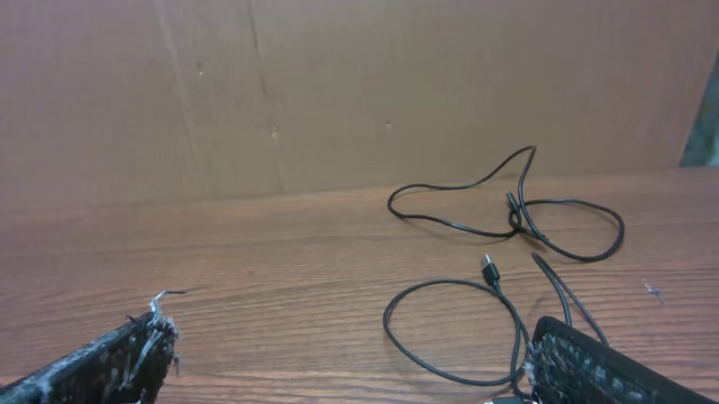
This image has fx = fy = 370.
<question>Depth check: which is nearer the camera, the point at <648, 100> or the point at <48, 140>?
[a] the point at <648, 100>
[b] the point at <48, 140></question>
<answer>[a] the point at <648, 100></answer>
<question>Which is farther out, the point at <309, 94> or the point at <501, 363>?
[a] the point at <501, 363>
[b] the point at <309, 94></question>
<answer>[b] the point at <309, 94></answer>
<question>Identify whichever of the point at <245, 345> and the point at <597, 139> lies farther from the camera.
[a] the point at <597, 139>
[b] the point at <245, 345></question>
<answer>[a] the point at <597, 139></answer>
